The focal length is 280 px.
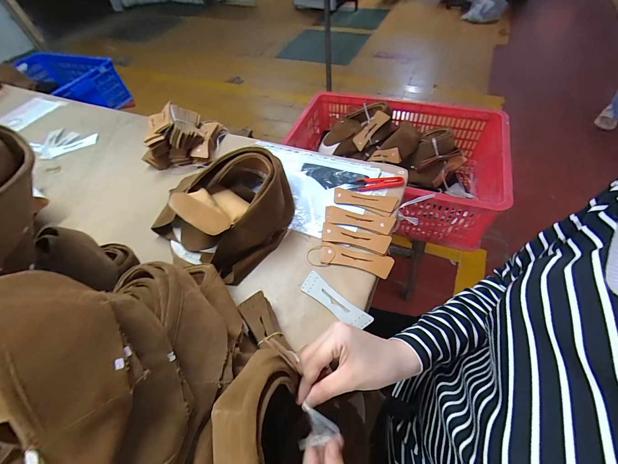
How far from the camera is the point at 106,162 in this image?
70.2 cm

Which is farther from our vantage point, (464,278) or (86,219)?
(464,278)

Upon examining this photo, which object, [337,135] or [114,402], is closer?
[114,402]

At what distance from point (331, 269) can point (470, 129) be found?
72.6 cm

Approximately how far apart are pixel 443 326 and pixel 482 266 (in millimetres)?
1125

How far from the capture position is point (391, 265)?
487mm

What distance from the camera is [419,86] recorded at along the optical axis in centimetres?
232.7

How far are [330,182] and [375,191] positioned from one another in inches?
3.84

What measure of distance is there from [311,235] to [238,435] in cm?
34.5

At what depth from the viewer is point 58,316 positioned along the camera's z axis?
0.213m

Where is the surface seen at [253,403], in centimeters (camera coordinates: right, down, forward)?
(-4.8, 14.8, 24.1)

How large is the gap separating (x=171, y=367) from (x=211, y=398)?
53 millimetres

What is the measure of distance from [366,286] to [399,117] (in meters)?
0.691

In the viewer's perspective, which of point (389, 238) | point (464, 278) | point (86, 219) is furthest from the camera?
point (464, 278)

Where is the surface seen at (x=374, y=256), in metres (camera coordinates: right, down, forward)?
(0.116, 0.044, 0.489)

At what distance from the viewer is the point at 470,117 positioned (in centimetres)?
85.6

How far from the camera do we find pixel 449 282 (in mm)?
1265

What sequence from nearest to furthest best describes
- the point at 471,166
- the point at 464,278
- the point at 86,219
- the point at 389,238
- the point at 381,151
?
the point at 389,238 < the point at 86,219 < the point at 381,151 < the point at 471,166 < the point at 464,278

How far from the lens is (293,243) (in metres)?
0.527

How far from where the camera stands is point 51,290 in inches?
8.98

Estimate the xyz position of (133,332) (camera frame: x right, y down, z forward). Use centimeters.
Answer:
(-16.6, 9.5, 26.3)

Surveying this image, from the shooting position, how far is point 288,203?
21.37 inches

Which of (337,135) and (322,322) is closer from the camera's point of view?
(322,322)
